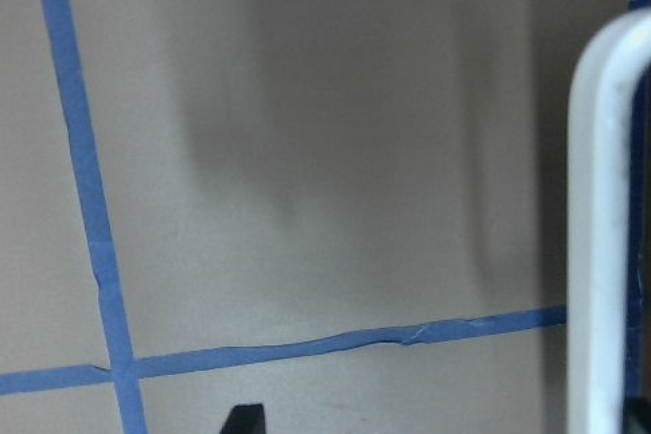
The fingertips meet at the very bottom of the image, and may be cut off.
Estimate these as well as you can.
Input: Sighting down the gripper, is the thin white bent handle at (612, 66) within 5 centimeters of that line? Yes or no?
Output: no
